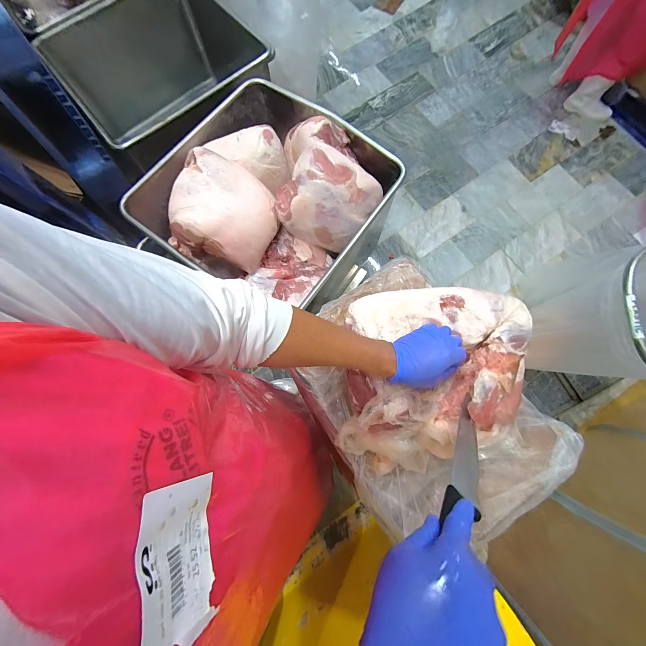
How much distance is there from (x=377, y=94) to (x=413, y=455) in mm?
1952

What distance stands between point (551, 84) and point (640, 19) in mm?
366

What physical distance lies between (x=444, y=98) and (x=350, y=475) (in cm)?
199.3

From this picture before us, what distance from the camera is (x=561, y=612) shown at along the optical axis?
93.2 cm

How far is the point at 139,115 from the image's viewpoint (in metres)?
1.392

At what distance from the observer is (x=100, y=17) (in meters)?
1.142

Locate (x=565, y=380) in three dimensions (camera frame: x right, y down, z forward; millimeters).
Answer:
(1117, 267, 1319)

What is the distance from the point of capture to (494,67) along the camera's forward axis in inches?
64.07

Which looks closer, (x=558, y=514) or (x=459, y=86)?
(x=558, y=514)

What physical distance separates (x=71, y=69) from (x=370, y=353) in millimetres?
1699

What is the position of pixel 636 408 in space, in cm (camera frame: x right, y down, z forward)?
(143.1, 39.1, 130.7)

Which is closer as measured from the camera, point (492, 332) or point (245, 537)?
point (245, 537)

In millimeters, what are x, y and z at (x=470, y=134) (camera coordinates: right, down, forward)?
(820, -1051, 1596)

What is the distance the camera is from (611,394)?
1.331m

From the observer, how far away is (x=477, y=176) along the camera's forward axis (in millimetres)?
1565

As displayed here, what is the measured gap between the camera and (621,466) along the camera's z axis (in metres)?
1.111

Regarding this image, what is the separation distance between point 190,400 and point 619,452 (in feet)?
5.346

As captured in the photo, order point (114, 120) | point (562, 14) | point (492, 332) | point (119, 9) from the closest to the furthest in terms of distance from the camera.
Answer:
point (492, 332) → point (119, 9) → point (114, 120) → point (562, 14)

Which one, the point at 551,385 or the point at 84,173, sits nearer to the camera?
the point at 84,173

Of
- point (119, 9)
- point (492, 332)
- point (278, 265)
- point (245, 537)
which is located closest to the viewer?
point (245, 537)

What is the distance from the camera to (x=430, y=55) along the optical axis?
1.605 metres

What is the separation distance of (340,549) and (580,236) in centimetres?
186.4

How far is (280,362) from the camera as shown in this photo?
378 mm
